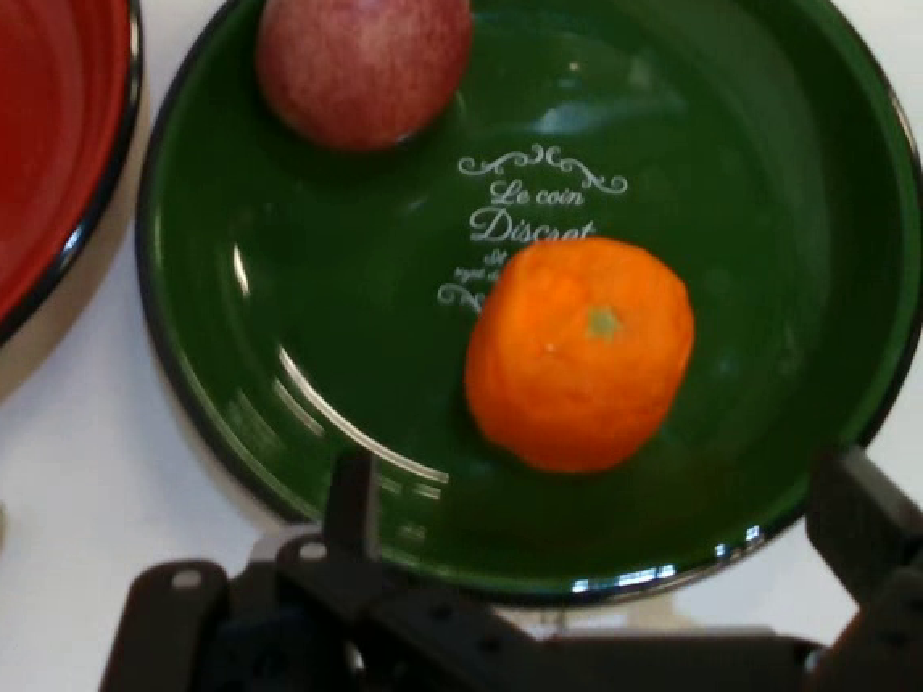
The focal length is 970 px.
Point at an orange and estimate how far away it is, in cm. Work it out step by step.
Position in the image: (579, 351)
Endpoints: (526, 464), (630, 243)
Size in pixels = √((630 − 526)² + (464 − 243)²) = 244 px
Physical size ≈ 6.6 cm
Depth = focal length × physical size / size in pixels = 970 × 6.6 / 244 = 26.2 cm
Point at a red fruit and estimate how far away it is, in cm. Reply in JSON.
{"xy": [364, 36], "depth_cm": 26.8}
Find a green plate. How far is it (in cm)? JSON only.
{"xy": [297, 321], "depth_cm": 29.9}
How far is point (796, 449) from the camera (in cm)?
26.8
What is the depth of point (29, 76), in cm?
32.3
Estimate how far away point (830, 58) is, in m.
0.296
